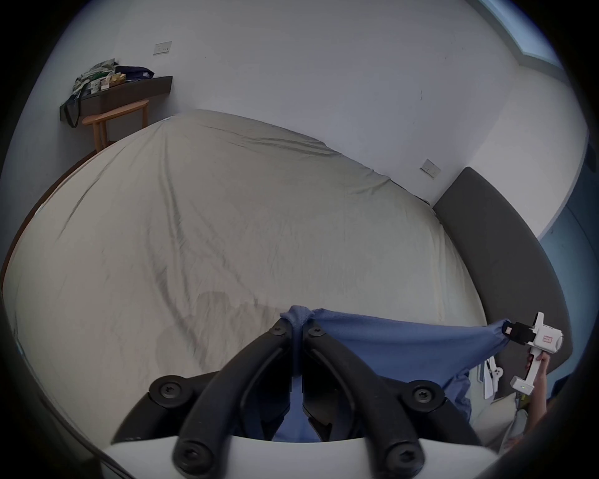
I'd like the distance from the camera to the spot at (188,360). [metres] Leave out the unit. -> 0.188
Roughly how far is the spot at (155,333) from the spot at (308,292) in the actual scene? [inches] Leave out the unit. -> 11.2
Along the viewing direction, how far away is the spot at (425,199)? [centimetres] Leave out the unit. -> 122.0
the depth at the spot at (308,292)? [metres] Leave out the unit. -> 0.341
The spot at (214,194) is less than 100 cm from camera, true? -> yes
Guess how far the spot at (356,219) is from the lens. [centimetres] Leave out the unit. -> 58.4
